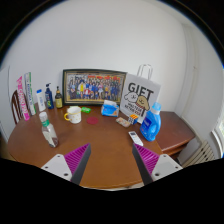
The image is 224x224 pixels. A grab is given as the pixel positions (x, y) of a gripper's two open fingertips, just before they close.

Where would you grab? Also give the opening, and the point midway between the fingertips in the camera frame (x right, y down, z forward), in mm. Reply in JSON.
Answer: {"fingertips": [[40, 124], [49, 115]], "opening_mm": 73, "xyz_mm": [-301, 38, 298]}

